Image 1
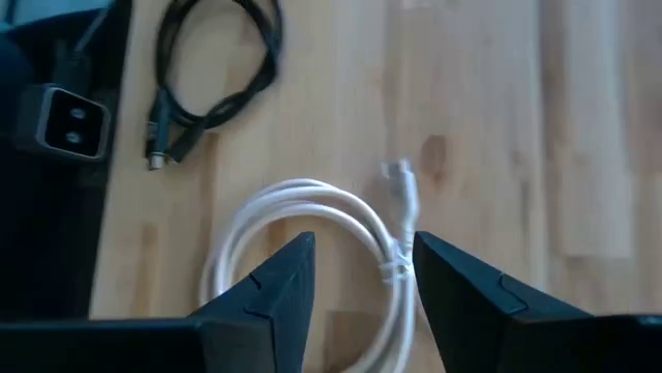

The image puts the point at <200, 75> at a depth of 264 mm.
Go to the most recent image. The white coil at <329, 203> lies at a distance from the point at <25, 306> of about 263 mm.
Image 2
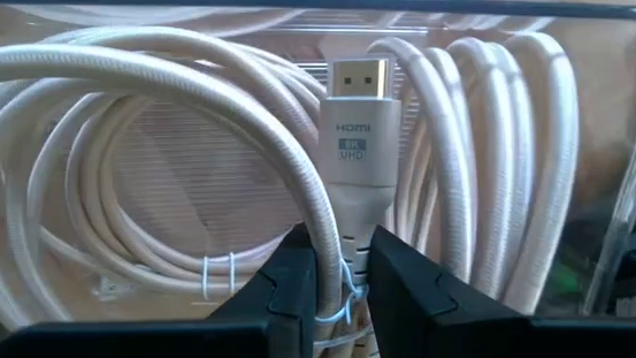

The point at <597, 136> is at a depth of 241 mm.
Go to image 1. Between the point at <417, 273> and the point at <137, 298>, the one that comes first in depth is the point at <417, 273>.
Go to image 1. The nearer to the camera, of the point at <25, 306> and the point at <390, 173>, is the point at <390, 173>.
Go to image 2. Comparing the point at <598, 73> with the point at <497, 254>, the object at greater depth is the point at <598, 73>.
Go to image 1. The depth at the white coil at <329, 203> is 228 mm.
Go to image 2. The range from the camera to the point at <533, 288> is 109 mm.
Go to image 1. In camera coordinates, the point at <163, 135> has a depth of 241 mm.
